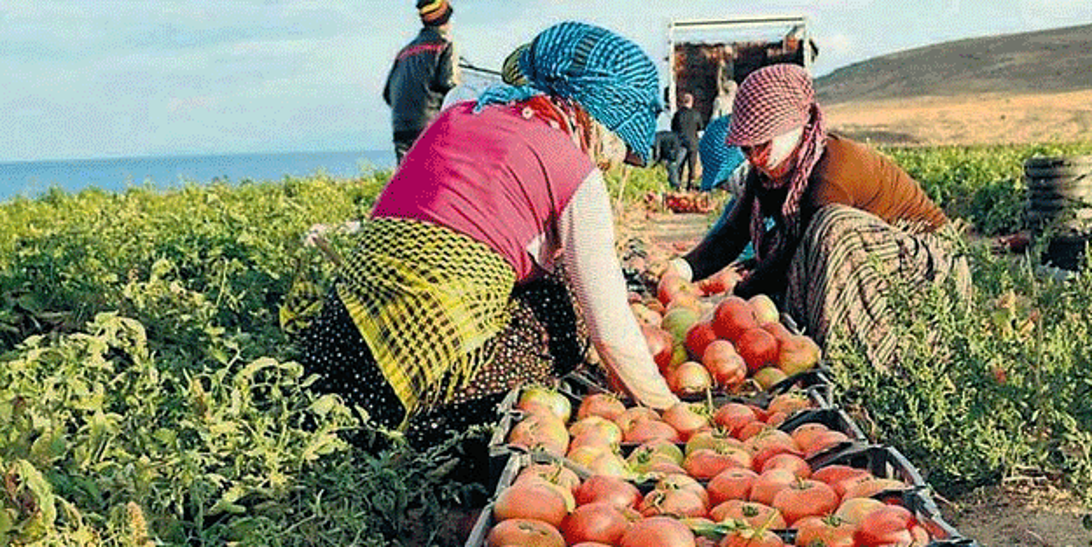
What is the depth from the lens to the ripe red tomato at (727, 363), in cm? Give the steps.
Opposite edges: (711, 342), (737, 385)
True size across the line of sight ≈ 14.0 cm
Size in pixels = sqrt((737 - 711)^2 + (385 - 342)^2) = 50 px
Focal length ≈ 1450 px
Depth = focal length * true size / size in pixels = 1450 * 14.0 / 50 = 406.0 cm
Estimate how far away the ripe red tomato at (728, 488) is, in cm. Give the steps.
Opposite edges: (706, 486), (757, 478)
True size across the line of sight ≈ 10.0 cm
Size in pixels = sqrt((757 - 706)^2 + (486 - 478)^2) = 52 px
Depth = focal length * true size / size in pixels = 1450 * 10.0 / 52 = 278.8 cm
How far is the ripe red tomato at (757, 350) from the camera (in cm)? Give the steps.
Opposite edges: (748, 329), (770, 365)
True size across the line of sight ≈ 12.0 cm
Size in pixels = sqrt((770 - 748)^2 + (365 - 329)^2) = 42 px
Depth = focal length * true size / size in pixels = 1450 * 12.0 / 42 = 414.3 cm
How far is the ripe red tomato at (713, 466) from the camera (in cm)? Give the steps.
Opposite edges: (683, 464), (751, 464)
True size across the line of sight ≈ 14.1 cm
Size in pixels = 751 - 683 = 68 px
Depth = focal length * true size / size in pixels = 1450 * 14.1 / 68 = 300.7 cm
